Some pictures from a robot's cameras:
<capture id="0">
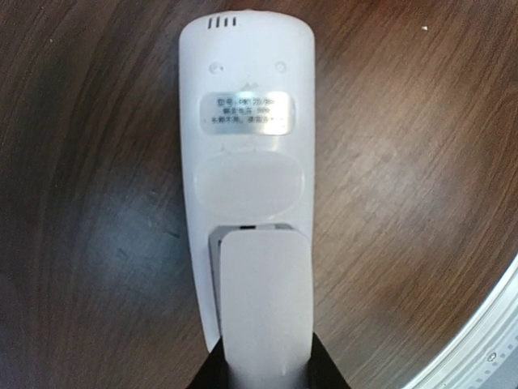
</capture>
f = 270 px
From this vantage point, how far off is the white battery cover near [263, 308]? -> 0.070m
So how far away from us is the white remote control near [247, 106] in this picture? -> 0.072m
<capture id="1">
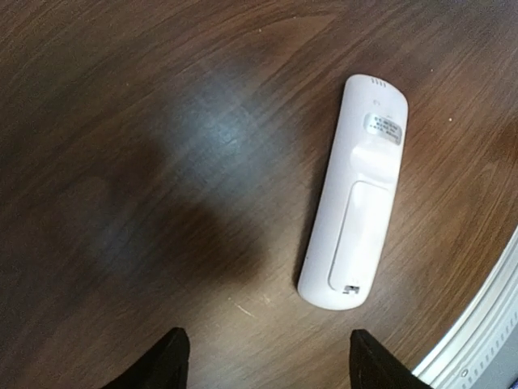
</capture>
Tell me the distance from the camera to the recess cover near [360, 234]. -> 0.140m
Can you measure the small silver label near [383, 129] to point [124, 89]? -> 0.148m
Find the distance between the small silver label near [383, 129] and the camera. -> 0.140m
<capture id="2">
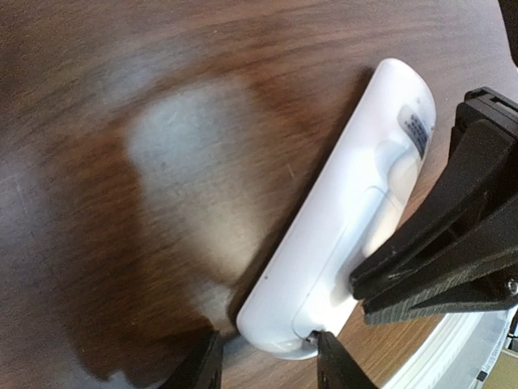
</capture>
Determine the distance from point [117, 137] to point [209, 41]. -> 0.044m
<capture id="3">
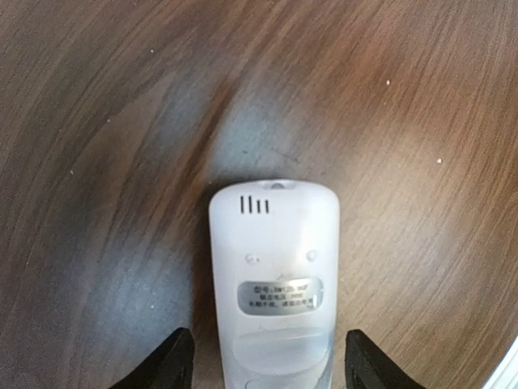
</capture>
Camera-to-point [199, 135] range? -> 0.097m
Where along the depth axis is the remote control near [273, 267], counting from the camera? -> 0.081m
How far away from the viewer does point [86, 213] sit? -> 0.095m
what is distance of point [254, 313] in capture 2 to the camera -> 0.091m
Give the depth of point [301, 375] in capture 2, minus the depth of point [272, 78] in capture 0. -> 0.051m
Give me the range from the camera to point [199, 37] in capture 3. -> 0.094m
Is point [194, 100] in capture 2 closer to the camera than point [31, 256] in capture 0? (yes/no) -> yes
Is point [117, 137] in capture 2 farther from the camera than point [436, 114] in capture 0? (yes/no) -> no
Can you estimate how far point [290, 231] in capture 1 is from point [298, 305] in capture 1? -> 0.048m
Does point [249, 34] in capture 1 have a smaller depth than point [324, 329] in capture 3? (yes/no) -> no
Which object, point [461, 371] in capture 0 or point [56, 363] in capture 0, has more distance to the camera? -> point [461, 371] in capture 0
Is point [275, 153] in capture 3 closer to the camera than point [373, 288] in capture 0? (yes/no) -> yes
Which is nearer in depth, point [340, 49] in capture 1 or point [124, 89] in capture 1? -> point [124, 89] in capture 1
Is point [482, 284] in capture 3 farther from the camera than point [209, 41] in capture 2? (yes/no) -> yes
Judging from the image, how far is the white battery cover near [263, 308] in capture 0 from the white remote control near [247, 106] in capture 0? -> 0.056m
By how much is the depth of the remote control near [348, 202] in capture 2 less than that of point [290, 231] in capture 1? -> 0.063m
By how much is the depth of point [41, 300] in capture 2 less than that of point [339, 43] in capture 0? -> 0.025m
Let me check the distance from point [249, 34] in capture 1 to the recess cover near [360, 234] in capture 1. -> 0.134m
